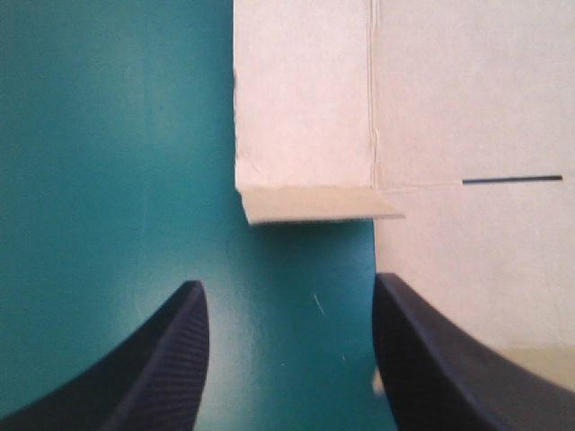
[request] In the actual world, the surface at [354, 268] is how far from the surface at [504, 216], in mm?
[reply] 104 mm.
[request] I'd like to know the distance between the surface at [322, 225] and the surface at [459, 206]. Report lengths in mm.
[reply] 94 mm.
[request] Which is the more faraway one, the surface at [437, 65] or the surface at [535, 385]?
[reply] The surface at [437, 65].
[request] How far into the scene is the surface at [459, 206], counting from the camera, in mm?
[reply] 303 mm.
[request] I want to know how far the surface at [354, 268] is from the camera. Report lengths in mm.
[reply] 311 mm.
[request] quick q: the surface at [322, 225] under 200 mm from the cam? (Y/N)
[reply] N.
